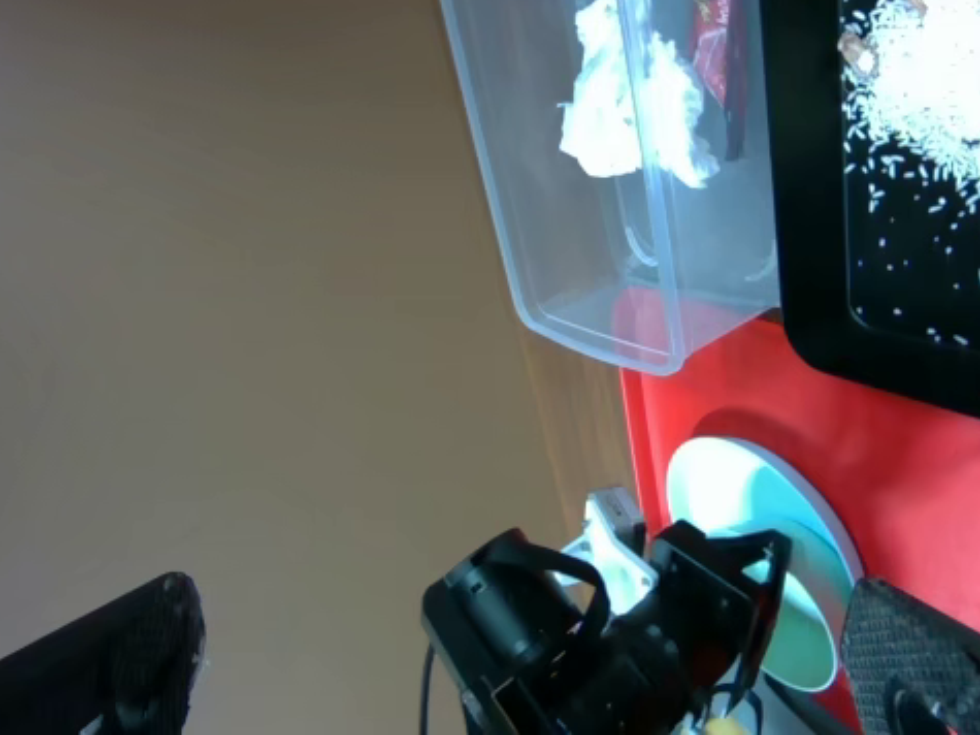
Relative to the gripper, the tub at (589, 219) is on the right.
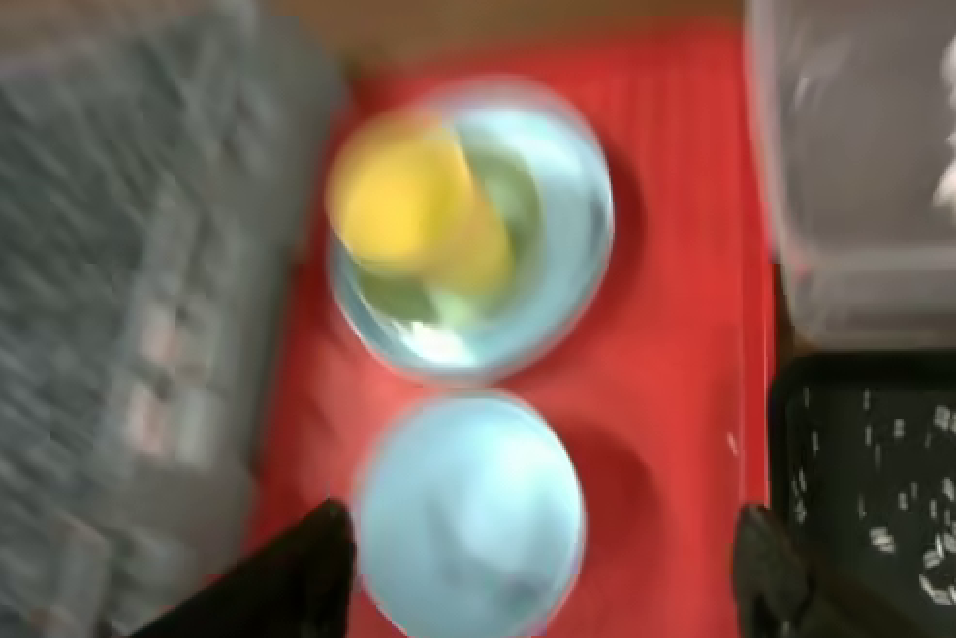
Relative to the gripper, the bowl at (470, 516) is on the left.
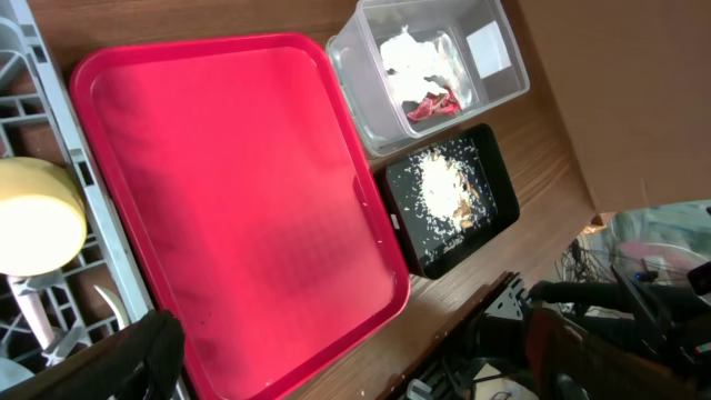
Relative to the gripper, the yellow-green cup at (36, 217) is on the left.
